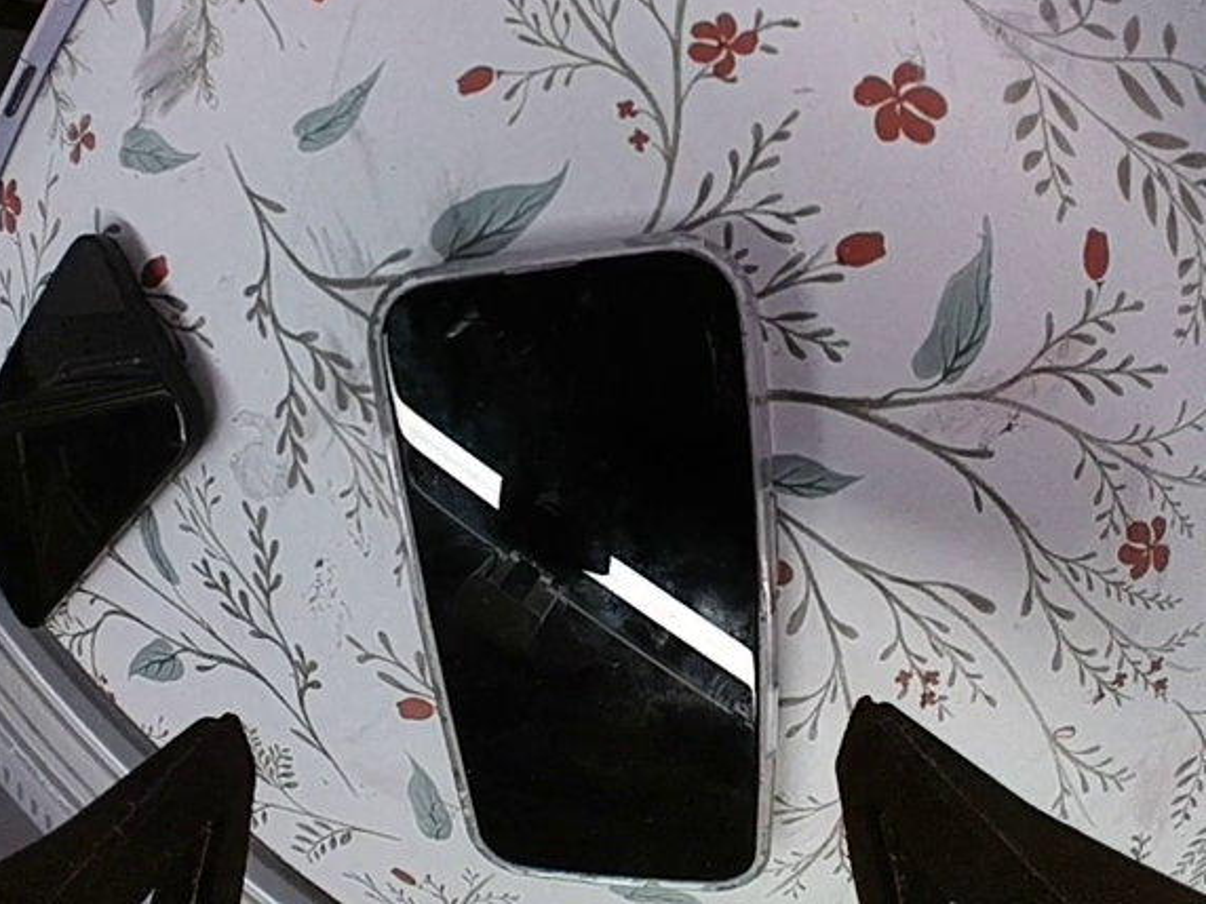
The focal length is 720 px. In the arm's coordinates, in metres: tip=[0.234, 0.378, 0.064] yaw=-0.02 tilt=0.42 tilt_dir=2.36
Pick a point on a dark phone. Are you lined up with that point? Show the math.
Dark phone: pixel (93, 409)
Spot straight below the gripper: (613, 623)
Offset right in the image ≈ -0.146 m
Offset up in the image ≈ 0.038 m
Image right, in the arm's axes = (cos(yaw), sin(yaw)) = (cos(-0.02), sin(-0.02)) = (1.000, -0.020)
Image up, in the arm's axes = (-sin(yaw), cos(yaw)) = (0.020, 1.000)
Move = offset right * image right + offset up * image up = -0.146 * (1.000, -0.020) + 0.038 * (0.020, 1.000) = (-0.145, 0.041) m
New position = tip + move = (0.234, 0.378) + (-0.145, 0.041) = (0.089, 0.419) m
Length of the move = sqrt((-0.145)^2 + 0.041^2) = 0.151 m
Lined up (within 0.02 m)? 0.151 >= 0.02, so no
